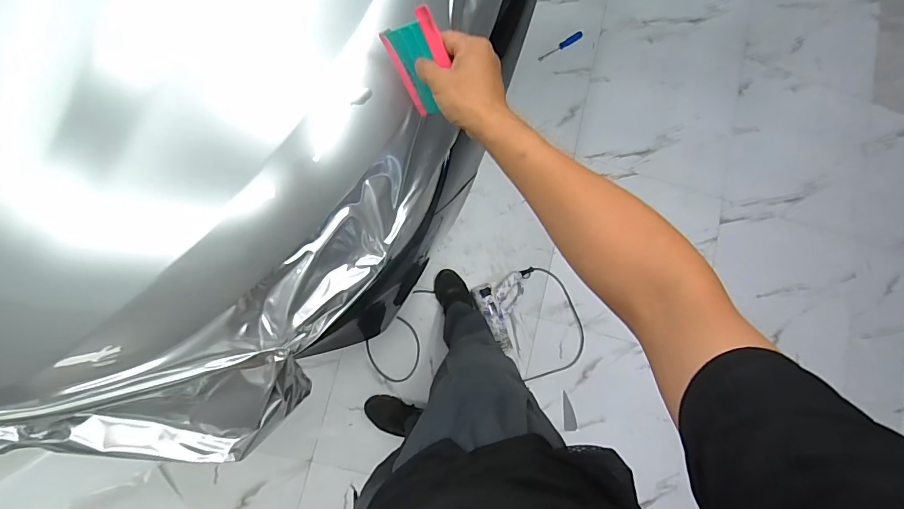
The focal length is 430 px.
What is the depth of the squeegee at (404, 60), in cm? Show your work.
Edge pixels: (394, 28), (438, 113)
True span ~ 10.8 cm
Span in pixels = sqrt((438 - 394)**2 + (113 - 28)**2) = 96 px
Depth = focal length * true span / span in pixels = 430 * 10.8 / 96 = 48.4 cm
